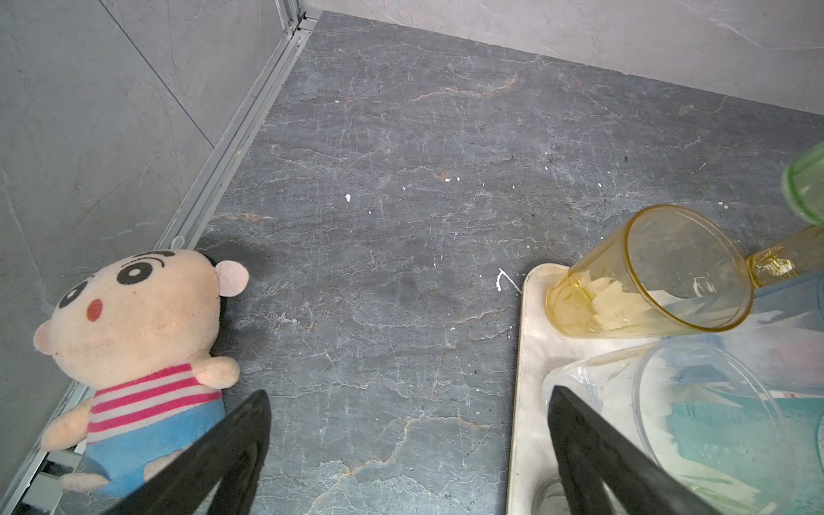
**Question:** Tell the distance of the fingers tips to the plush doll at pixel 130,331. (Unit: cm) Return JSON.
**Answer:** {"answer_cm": 23.3}

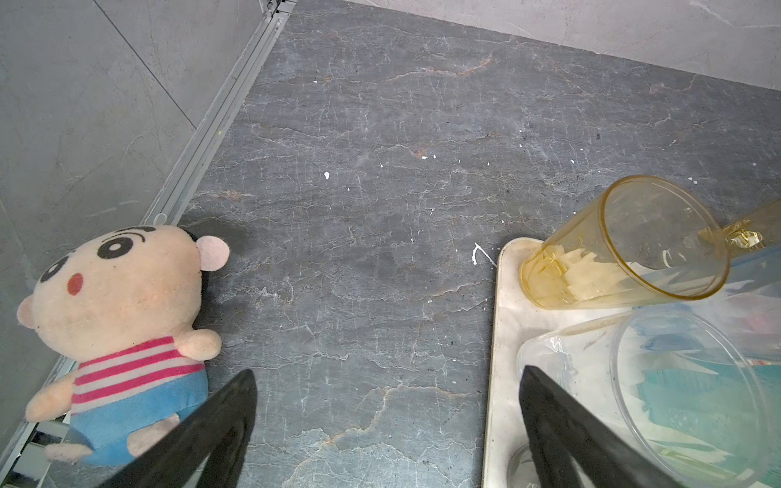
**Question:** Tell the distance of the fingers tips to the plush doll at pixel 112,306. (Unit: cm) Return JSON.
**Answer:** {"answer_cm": 22.8}

